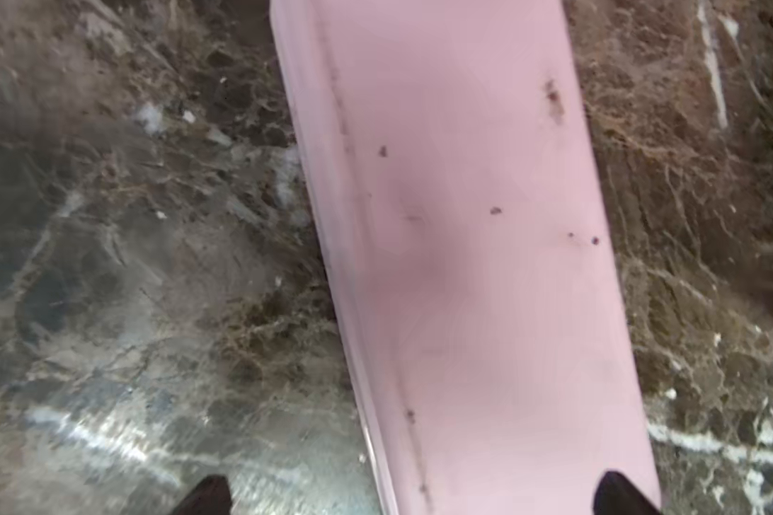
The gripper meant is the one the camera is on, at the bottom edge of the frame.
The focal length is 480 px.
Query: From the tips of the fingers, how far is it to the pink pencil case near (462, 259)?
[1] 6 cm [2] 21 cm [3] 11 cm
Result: 1
